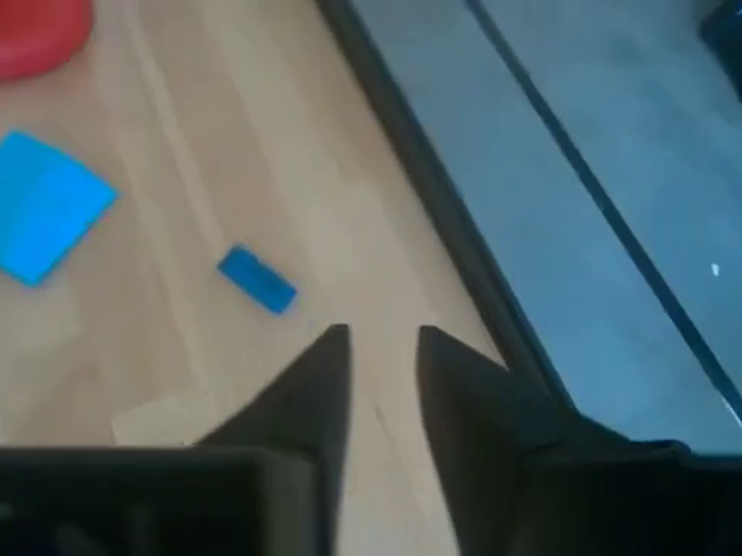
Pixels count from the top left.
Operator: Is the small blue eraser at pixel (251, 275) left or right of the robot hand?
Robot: left
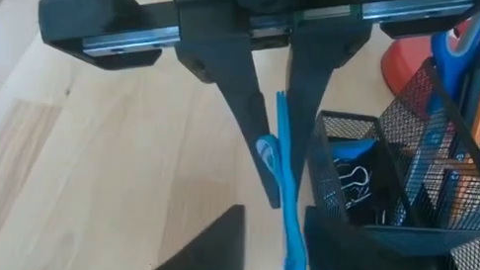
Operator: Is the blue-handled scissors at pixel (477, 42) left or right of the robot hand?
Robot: right
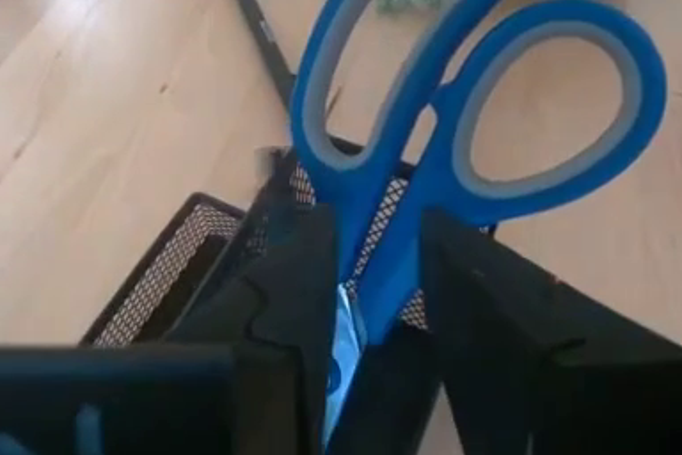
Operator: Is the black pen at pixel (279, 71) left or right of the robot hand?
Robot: left
